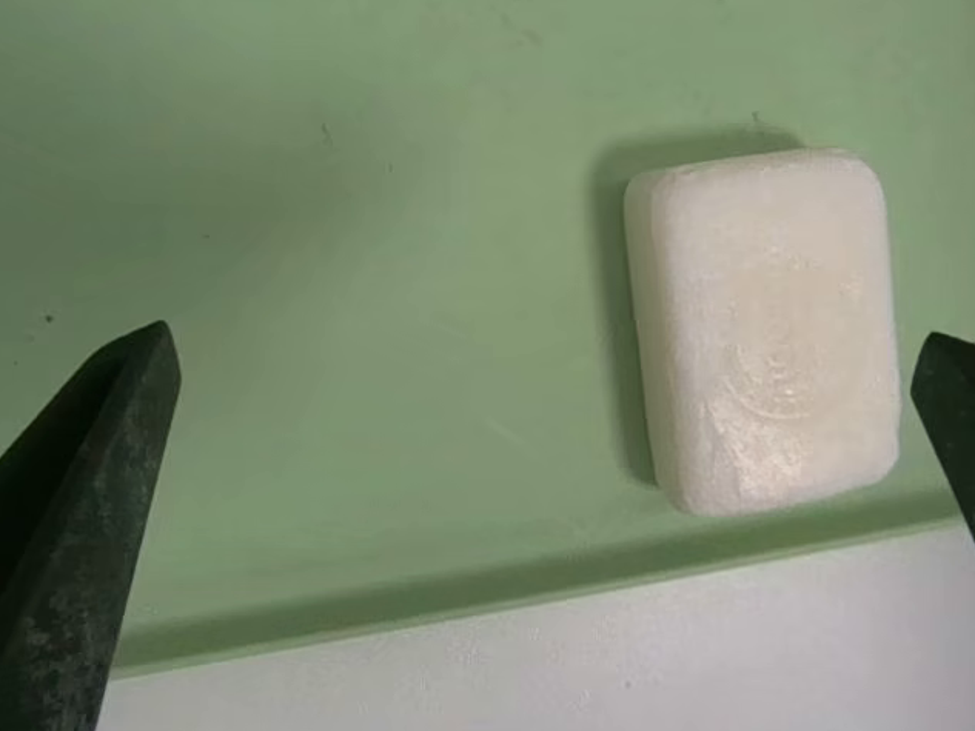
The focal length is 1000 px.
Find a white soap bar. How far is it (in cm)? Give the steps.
Location: (758, 260)
Endpoints: (748, 157), (787, 504)
Apparent size = sqrt((787 - 748)^2 + (504 - 157)^2) = 349 px
Real size ≈ 8.4 cm
Distance = focal length * real size / apparent size = 1000 * 8.4 / 349 = 24.1 cm
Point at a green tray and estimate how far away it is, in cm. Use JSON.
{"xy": [6, 91], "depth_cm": 22.6}
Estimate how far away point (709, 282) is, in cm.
23.4
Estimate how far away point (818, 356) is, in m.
0.241
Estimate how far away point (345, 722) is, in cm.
25.9
